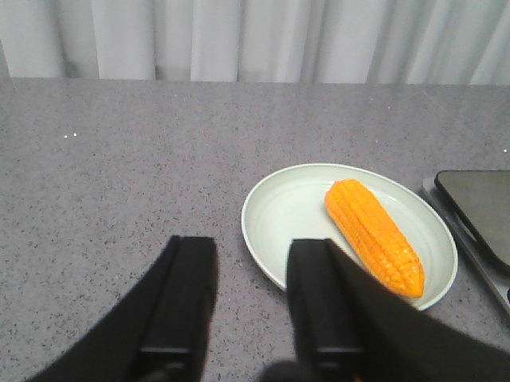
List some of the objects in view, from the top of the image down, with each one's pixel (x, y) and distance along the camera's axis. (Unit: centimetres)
- dark gray tray: [480, 199], 41.1 cm
- white plate: [287, 204], 42.0 cm
- dark gray tray: [497, 279], 34.3 cm

